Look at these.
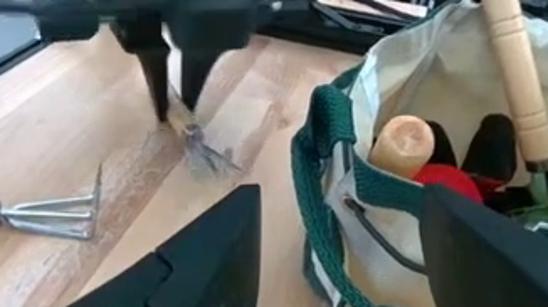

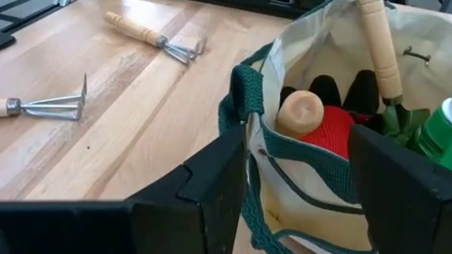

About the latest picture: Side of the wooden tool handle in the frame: left.
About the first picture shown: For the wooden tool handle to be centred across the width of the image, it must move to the left.
